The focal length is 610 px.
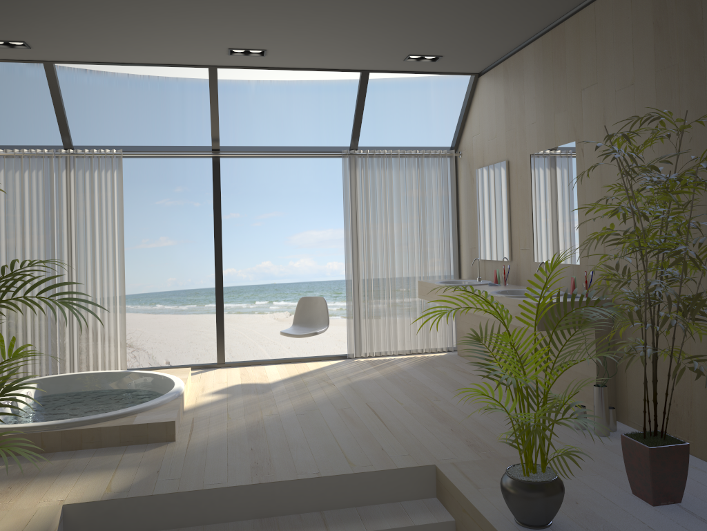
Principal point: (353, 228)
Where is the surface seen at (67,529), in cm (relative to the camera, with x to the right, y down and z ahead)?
(-134, 141, 286)

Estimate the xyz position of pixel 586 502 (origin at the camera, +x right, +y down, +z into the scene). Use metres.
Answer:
(1.04, 1.22, 2.72)

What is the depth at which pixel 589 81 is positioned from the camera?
410cm

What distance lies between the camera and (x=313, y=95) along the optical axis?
1644 cm

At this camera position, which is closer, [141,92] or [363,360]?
[363,360]

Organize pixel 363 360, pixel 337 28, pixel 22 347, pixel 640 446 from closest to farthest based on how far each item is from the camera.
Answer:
pixel 22 347 → pixel 640 446 → pixel 337 28 → pixel 363 360

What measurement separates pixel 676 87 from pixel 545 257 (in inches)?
69.0

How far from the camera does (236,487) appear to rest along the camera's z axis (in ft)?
9.90

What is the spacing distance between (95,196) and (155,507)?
11.3 ft

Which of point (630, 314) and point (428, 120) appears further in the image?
point (428, 120)

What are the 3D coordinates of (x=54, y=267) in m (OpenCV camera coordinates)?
(-2.70, 0.35, 5.53)

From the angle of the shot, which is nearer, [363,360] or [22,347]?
[22,347]

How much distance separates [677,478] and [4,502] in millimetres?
3088

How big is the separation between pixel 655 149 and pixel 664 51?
540mm

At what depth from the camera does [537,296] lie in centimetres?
412

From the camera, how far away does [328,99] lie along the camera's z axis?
1647 cm

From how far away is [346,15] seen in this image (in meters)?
4.24

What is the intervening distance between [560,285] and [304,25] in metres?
2.67

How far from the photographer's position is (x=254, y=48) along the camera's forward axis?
16.1 feet

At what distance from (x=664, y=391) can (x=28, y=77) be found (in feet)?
48.3

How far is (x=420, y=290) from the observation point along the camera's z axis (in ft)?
20.0

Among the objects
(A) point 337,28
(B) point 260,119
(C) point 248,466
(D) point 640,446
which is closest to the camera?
(D) point 640,446

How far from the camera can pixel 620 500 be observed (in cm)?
273
